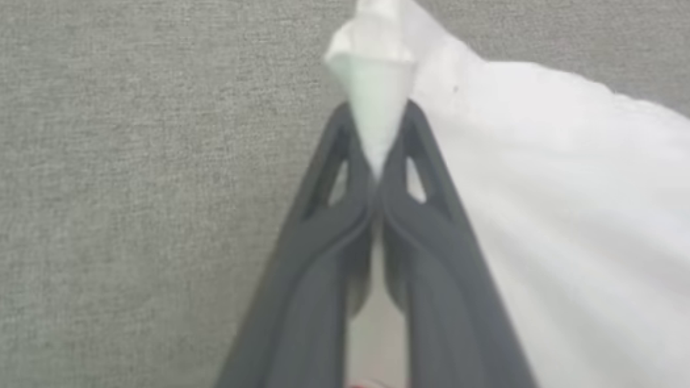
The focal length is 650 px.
3D distance between the point at <191, 324> and the point at <51, 46> (inches) ... 4.8
deeper object, the point at <685, 12> vs the point at <318, 88> ... point at <685, 12>
range to the point at <191, 324> (inches) ... 8.6
